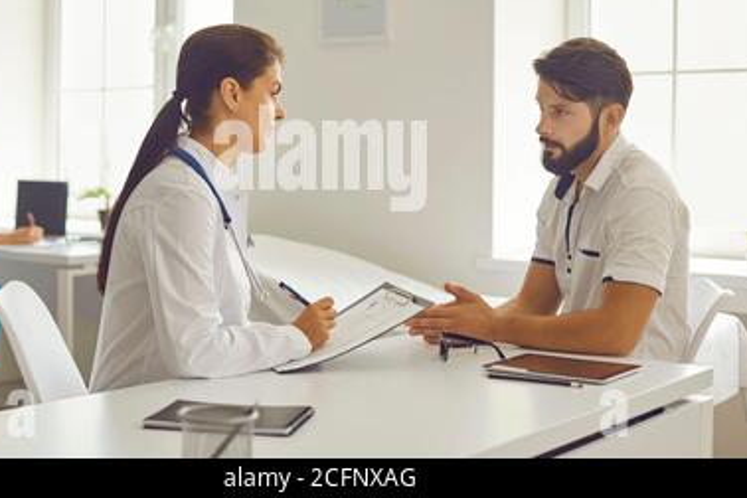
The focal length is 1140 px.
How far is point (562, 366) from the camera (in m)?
1.843
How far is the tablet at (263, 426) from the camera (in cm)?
146.9
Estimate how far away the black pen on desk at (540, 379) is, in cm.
174.6
